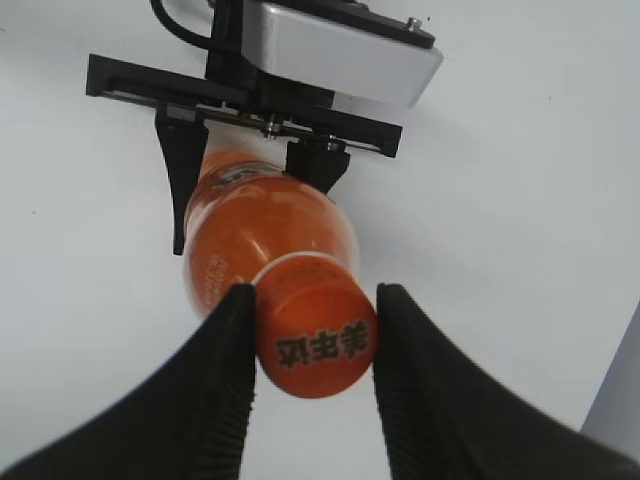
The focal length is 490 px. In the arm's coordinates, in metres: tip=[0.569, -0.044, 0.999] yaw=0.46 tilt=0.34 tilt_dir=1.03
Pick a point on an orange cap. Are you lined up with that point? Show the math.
Orange cap: at (316, 325)
Spot straight below the gripper: (317, 324)
Error right in the image ≈ -0.004 m
Error up in the image ≈ 0.005 m
Image right, in the arm's axes = (cos(yaw), sin(yaw)) = (cos(0.46), sin(0.46)) = (0.896, 0.444)
Image up, in the arm's axes = (-sin(yaw), cos(yaw)) = (-0.444, 0.896)
Move = error right * image right + error up * image up = -0.004 * (0.896, 0.444) + 0.005 * (-0.444, 0.896) = (-0.006, 0.003) m
New position = tip + move = (0.569, -0.044) + (-0.006, 0.003) = (0.563, -0.041) m
Distance to move = sqrt((-0.006)^2 + 0.003^2) = 0.007 m
Lined up (within 0.02 m)? 0.007 < 0.02, so yes
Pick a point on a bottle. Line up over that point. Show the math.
Bottle: at (261, 227)
Spot straight below the gripper: (317, 324)
Error right in the image ≈ -0.007 m
Error up in the image ≈ 0.017 m
Image right, in the arm's axes = (cos(yaw), sin(yaw)) = (cos(0.46), sin(0.46)) = (0.896, 0.444)
Image up, in the arm's axes = (-sin(yaw), cos(yaw)) = (-0.444, 0.896)
Move = error right * image right + error up * image up = -0.007 * (0.896, 0.444) + 0.017 * (-0.444, 0.896) = (-0.014, 0.012) m
New position = tip + move = (0.569, -0.044) + (-0.014, 0.012) = (0.555, -0.032) m
Distance to move = sqrt((-0.014)^2 + 0.012^2) = 0.018 m
Already lined up (within 0.02 m)? 0.018 < 0.02, so yes
